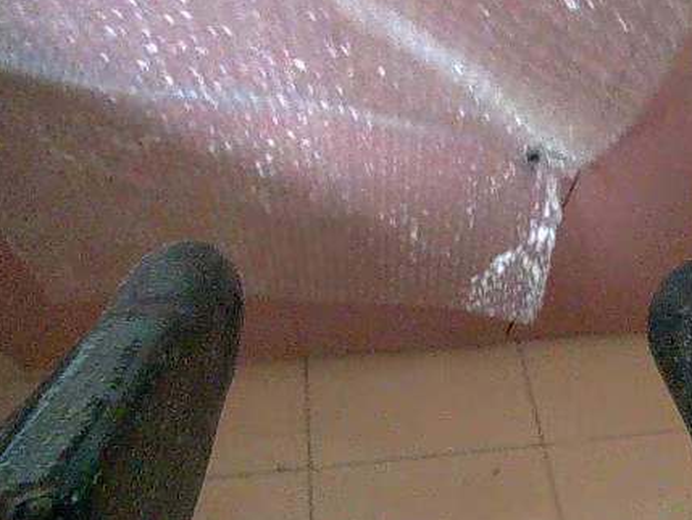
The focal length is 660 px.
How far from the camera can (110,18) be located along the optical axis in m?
0.322

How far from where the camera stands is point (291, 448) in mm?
815

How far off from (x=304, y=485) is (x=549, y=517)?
11.84 inches

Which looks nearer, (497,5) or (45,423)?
(45,423)

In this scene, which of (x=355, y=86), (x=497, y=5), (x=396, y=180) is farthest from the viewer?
(x=396, y=180)

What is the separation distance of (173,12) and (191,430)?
0.911 feet

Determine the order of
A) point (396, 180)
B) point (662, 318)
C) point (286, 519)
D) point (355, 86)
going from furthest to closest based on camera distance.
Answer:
1. point (286, 519)
2. point (396, 180)
3. point (355, 86)
4. point (662, 318)

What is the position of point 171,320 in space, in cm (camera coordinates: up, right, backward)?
(-0.7, -2.1, -8.0)

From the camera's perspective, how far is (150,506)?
0.072 m

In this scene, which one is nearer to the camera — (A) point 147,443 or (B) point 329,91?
(A) point 147,443

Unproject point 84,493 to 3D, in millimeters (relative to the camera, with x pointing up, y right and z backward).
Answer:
(-21, -23, -60)

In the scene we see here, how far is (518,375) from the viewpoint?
0.850m

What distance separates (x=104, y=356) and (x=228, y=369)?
0.029 metres

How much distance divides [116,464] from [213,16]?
0.288 m

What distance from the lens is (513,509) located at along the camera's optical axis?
77.8cm

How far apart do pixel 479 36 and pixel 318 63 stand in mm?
85

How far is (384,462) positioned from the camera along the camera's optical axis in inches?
31.73

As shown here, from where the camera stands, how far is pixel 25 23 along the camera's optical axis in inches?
12.94

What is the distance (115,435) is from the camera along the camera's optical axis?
65 millimetres

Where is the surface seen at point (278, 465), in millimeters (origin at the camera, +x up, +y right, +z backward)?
(-252, -81, -806)

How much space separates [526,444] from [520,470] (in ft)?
0.110

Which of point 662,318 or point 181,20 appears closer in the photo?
point 662,318

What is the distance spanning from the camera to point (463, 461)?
80.5 cm
